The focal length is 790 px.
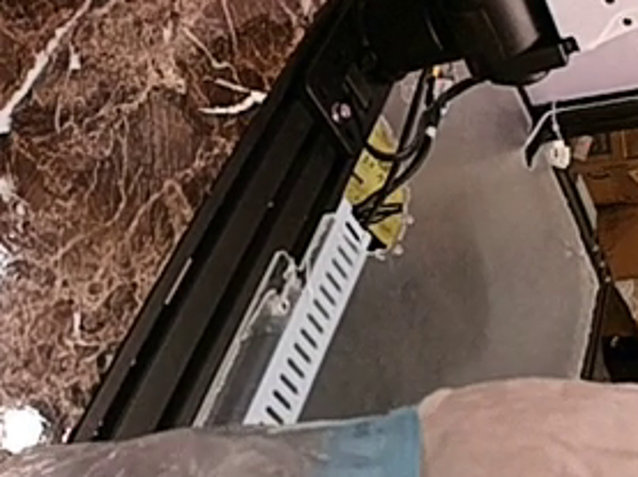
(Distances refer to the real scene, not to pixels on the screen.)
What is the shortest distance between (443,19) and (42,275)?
0.304m

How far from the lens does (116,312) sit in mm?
355

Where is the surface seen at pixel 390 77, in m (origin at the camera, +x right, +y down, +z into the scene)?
(0.050, -0.114, 0.551)

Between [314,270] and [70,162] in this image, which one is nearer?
[70,162]

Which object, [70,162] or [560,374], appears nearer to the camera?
[70,162]

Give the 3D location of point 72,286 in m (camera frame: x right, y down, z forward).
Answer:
(-0.109, 0.020, 0.338)

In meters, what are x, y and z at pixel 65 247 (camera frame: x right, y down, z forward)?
(-0.112, 0.002, 0.338)

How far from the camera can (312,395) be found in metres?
0.461

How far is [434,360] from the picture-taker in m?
0.585

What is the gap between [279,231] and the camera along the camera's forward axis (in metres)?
0.459

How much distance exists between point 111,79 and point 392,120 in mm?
246

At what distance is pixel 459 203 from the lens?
649 millimetres

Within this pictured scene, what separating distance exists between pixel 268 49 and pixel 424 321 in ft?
0.762

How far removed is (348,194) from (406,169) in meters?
0.067

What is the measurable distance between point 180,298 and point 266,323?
0.209ft

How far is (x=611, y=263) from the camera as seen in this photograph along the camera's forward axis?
317.9 centimetres

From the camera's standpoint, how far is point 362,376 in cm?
50.5

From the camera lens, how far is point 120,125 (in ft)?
1.222

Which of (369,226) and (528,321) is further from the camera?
(528,321)

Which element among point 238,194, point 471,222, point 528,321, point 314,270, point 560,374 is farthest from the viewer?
point 560,374

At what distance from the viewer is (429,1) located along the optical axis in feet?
1.626

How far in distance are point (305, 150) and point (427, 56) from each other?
11.1 centimetres

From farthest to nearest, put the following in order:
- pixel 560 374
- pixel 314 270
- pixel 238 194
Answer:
1. pixel 560 374
2. pixel 314 270
3. pixel 238 194
